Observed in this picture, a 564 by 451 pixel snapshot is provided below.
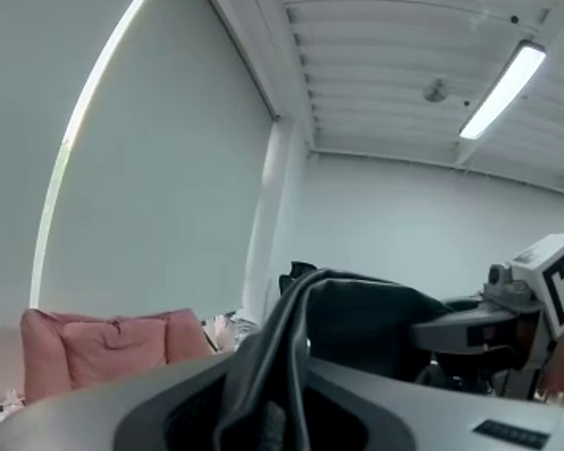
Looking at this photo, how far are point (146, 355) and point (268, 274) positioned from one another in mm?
1557

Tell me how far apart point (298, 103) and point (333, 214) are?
1416mm

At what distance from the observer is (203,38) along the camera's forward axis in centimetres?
112.7

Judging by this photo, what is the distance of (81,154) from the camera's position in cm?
62.7

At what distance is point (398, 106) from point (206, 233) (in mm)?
2315

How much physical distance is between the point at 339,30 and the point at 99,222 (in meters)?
2.032

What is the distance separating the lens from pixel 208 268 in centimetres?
153.3

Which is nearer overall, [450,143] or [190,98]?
[190,98]

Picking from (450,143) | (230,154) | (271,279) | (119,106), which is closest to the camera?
(119,106)

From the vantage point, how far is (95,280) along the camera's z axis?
725 millimetres

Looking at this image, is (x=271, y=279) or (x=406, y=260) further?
(x=406, y=260)

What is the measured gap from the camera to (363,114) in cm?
258.6

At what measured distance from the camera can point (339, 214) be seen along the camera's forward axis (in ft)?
9.993

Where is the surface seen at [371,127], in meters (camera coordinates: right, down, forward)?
(1.115, -1.211, 2.807)

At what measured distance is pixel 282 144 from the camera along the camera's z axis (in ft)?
7.676

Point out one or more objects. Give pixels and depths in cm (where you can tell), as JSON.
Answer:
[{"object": "seat", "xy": [111, 348], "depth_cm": 56.4}, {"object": "bag", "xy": [369, 317]}]

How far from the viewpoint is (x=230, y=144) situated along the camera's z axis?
161.0 centimetres

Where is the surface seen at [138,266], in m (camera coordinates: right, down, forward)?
(-0.638, 0.182, 0.942)
